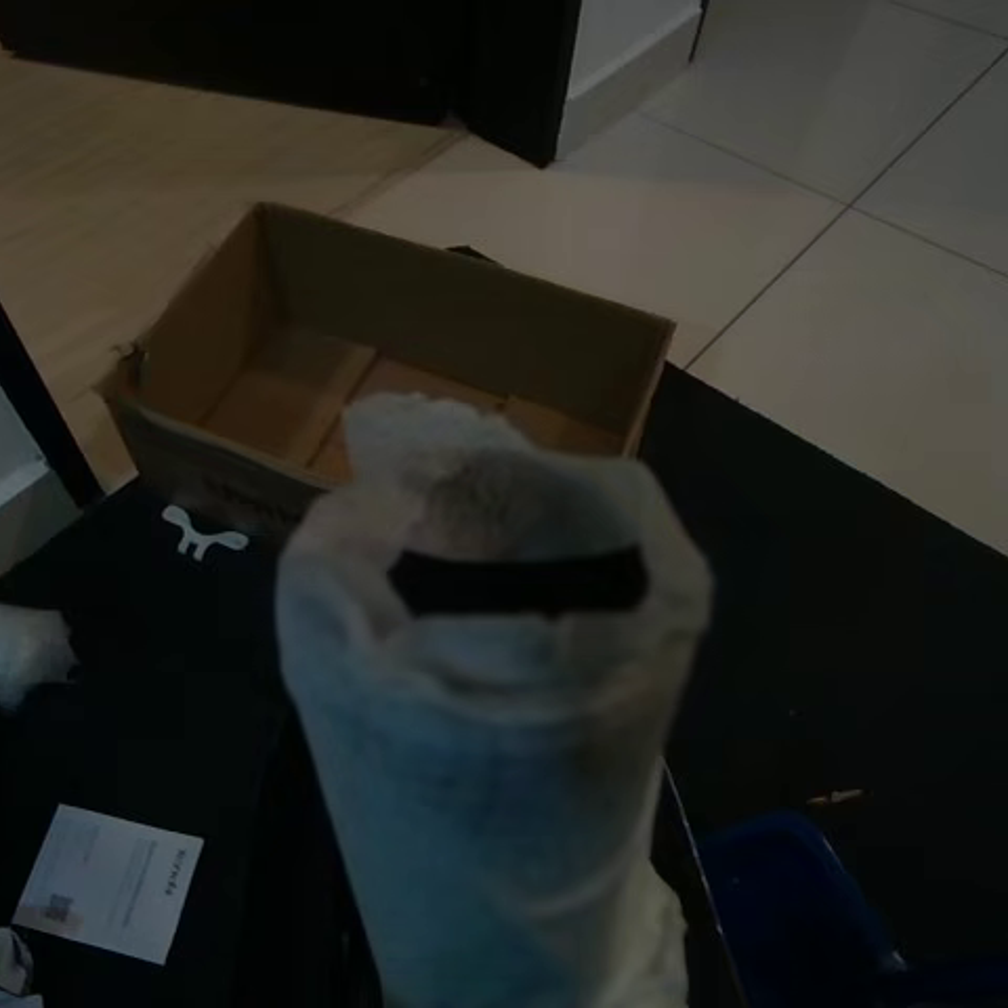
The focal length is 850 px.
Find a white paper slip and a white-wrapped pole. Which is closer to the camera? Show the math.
White paper slip: at (108, 883), depth ≈ 65.9 cm
White-wrapped pole: at (486, 746), depth ≈ 12.1 cm
Depths: 12.1 < 65.9
Closer: white-wrapped pole
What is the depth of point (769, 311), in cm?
110.7
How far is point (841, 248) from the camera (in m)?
1.179
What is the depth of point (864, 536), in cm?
82.9
